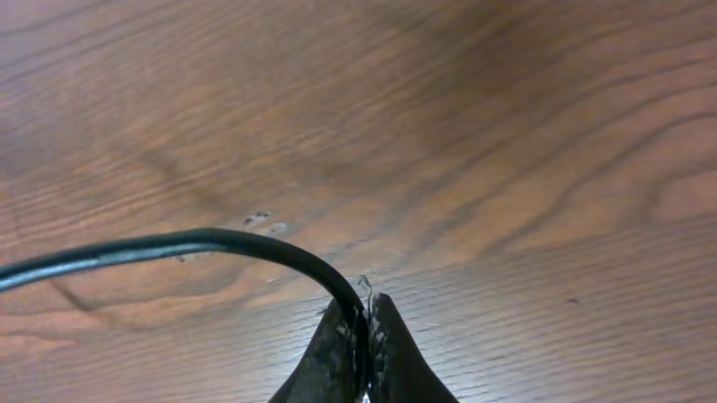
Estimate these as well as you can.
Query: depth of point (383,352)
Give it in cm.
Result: 7 cm.
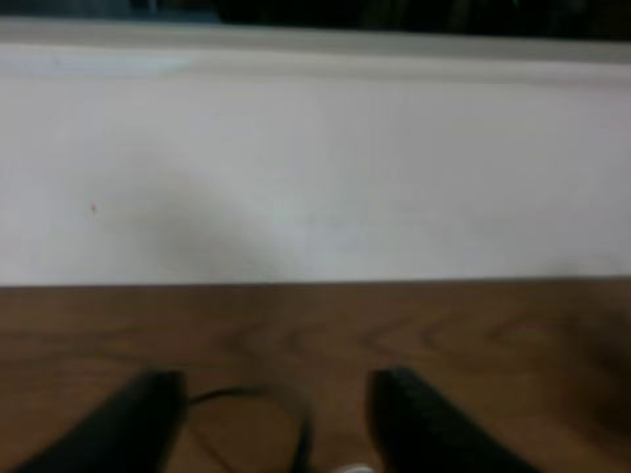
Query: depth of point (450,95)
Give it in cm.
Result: 46 cm.
